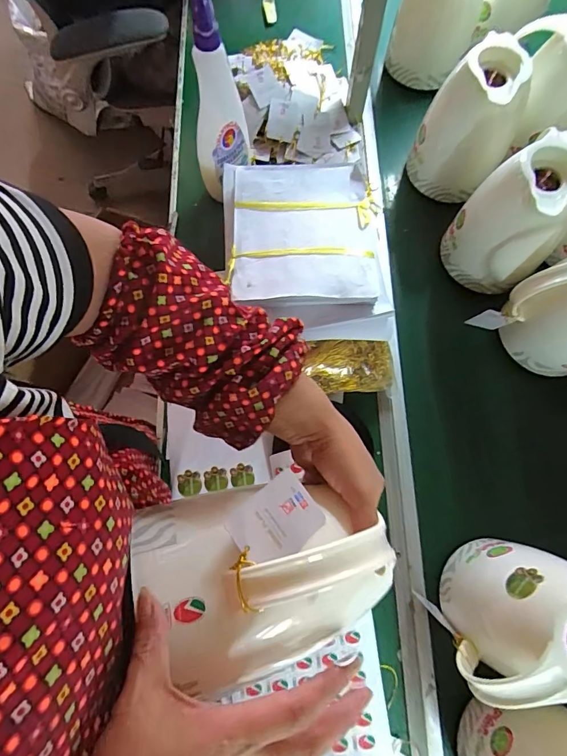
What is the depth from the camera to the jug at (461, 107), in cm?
61.0
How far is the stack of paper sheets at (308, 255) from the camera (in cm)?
55.5
